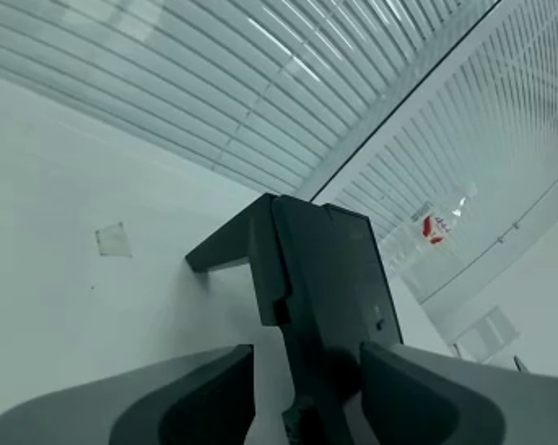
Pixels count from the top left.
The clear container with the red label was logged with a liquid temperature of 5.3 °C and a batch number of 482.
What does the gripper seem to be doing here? It seems to be reaching for or holding a dark, angular object.
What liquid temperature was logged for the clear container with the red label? The logged liquid temperature was 5.3 °C.
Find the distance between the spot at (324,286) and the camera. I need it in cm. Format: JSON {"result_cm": 11.3}
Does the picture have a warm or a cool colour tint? Cool, slightly greenish
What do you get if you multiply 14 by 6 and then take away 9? 75
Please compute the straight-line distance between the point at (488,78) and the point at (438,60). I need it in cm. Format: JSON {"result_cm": 20.1}
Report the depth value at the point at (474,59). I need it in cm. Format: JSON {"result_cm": 31.8}
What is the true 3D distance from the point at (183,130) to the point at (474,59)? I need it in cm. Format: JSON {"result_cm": 50.8}
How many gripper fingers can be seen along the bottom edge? Two
